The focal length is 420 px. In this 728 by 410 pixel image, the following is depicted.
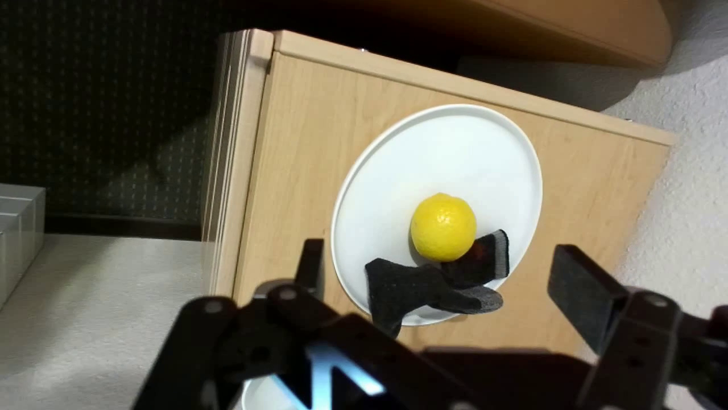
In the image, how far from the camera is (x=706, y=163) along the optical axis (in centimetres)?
53.8

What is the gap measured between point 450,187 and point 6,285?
72.6cm

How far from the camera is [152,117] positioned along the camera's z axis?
0.985 meters

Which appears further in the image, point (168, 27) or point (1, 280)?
point (168, 27)

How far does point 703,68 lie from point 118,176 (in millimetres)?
1138

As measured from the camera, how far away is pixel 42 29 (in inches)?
33.66

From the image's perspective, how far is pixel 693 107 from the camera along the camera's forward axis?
553mm

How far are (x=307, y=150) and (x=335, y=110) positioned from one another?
4.6 cm

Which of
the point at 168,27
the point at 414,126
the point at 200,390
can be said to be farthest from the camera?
the point at 168,27

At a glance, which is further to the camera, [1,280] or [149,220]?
[149,220]

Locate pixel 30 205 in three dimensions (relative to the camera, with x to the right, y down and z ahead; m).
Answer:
(-0.612, -0.002, 0.762)

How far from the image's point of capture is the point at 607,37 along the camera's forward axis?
1.686 ft

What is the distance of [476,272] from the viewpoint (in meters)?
0.496

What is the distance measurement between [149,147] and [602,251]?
974mm

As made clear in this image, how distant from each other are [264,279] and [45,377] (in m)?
0.379

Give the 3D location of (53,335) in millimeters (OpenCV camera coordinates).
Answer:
(-475, 196, 636)

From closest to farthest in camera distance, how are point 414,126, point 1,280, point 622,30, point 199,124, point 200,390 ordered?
point 200,390
point 414,126
point 622,30
point 1,280
point 199,124

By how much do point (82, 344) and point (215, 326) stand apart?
68.4 cm

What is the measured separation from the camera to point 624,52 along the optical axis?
53.9 centimetres

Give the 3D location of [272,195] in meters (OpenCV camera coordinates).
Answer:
(-0.091, -0.012, 0.405)

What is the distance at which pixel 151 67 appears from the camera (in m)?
0.947

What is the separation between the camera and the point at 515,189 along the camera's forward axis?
1.592 ft

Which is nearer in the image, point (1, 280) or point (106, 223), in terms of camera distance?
point (1, 280)
